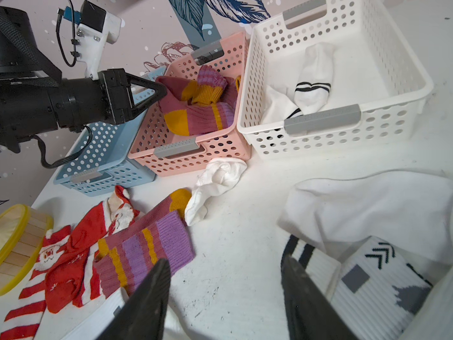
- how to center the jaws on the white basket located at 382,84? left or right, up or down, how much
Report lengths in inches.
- Move 9.4 inches right and 0.7 inches up to align with the white basket located at 382,84.
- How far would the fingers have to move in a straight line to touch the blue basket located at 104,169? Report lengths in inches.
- About 14.3 inches from the blue basket located at 104,169.
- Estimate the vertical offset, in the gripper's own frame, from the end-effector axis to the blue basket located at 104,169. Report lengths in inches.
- The gripper's vertical error to the blue basket located at 104,169, expressed in its own frame, is 4.8 inches down.
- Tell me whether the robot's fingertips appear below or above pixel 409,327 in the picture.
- In the picture, the robot's fingertips are above pixel 409,327.
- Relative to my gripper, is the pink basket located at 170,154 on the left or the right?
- For the pink basket located at 170,154, it's left.
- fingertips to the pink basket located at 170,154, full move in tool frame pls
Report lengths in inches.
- Using the gripper's own axes, the move from the fingertips to the pink basket located at 170,154 is 3.5 inches left, 3.1 inches down and 9.5 inches forward.
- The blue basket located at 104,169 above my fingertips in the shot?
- Yes.
